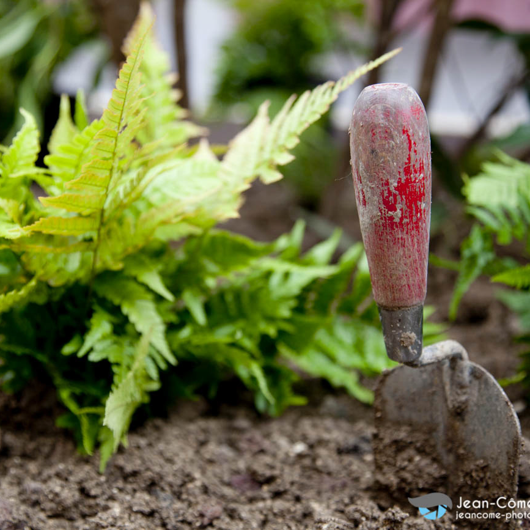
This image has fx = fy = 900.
How far into the scene is the green fern frond at 281,132, counting from the camera? I need it in inches.
=> about 20.9 inches
distance camera the garden trowel
I need it in inches.
=> about 19.3 inches
Which would the camera see as farther away: the green foliage at 127,254 or the red wooden handle at 393,191?
=> the green foliage
Report the depth value at the trowel blade. I need it in inches.
=> about 19.3 inches
